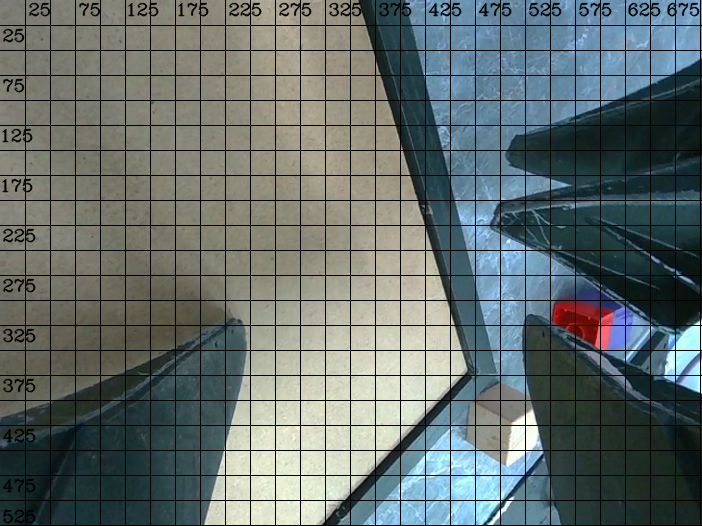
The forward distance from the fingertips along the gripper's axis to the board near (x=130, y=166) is 2.4 cm.
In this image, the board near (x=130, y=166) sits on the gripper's left.
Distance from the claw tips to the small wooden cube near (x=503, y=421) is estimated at 15.2 cm.
